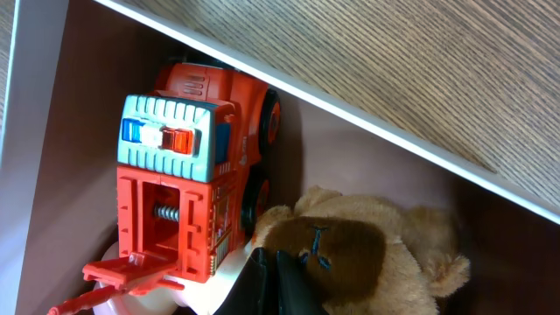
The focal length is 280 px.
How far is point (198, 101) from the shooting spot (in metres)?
0.11

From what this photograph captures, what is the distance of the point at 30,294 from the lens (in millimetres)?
139

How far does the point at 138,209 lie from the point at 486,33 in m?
0.18

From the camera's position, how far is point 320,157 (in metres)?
0.16

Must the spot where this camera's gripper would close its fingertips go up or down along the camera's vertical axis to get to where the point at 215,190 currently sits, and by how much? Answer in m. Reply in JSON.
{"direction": "up", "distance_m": 0.022}

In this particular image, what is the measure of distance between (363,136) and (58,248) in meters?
0.17

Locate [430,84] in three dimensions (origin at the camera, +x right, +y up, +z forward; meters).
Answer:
(0.078, 0.037, 0.144)

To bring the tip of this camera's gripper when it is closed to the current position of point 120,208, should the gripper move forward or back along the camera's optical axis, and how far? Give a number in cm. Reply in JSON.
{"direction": "forward", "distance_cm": 2.1}

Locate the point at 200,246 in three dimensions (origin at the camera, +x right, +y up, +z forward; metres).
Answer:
(-0.031, -0.036, 0.113)

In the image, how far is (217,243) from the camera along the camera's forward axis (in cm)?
11.9

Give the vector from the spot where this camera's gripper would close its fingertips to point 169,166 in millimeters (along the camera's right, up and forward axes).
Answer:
(-40, 31, 11)

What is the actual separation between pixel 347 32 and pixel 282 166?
0.08 m

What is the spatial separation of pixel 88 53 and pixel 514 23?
188 mm

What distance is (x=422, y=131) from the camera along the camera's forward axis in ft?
0.49

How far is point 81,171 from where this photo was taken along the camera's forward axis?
5.38 inches

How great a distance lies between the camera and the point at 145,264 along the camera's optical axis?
0.373 ft

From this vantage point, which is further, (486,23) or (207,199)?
(486,23)

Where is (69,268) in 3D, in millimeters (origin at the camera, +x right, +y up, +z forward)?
(-116, -62, 157)

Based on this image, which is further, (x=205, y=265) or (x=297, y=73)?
(x=297, y=73)

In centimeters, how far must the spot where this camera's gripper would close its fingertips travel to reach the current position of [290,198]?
8.0

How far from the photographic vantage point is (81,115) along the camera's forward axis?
0.12 meters

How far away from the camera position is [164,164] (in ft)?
0.35

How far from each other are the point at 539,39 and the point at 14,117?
0.721 ft

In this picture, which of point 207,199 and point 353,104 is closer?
point 207,199

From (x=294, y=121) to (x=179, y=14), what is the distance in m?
0.09
